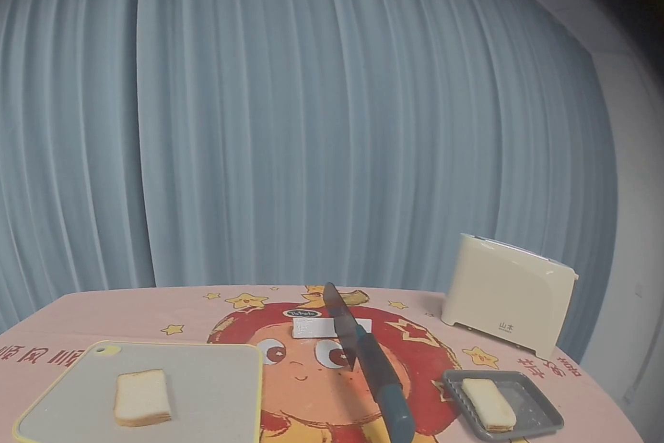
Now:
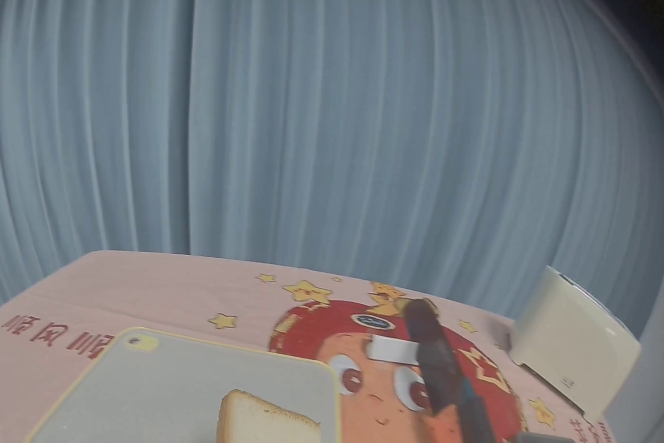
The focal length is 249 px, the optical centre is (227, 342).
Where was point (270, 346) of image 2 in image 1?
[209, 340]
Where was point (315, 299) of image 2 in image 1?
[252, 304]
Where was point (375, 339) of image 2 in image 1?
[296, 322]
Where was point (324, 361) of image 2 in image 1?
[253, 344]
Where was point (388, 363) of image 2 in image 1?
[310, 339]
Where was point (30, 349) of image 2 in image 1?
[17, 367]
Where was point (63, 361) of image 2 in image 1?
[45, 371]
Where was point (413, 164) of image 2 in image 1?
[342, 182]
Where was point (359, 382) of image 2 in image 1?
[282, 355]
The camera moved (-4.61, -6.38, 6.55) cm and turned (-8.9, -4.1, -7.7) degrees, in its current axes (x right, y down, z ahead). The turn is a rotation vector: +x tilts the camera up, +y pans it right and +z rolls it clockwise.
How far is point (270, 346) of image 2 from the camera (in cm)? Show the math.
Match in image 1: (209, 340)
Lens distortion: small
Without the rotation = (209, 340) rotated by (8.9, 4.1, 7.7) degrees = (230, 300)
Disparity in y = 300 − 346 = -46 px
Pixels from centre = 300 − 342 = -42 px
Depth = (focal length × move down − pixels from centre × move ahead) ÷ disparity = (249 × (-6.38) − (-42) × 6.55) ÷ (-46) = (-1588.62 − (-275.1)) ÷ (-46) = -1313.52 ÷ (-46) = 28.6 cm
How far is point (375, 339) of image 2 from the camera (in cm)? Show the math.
Match in image 1: (296, 322)
Lens distortion: too large to triangulate
Depth ≈ 26.2 cm
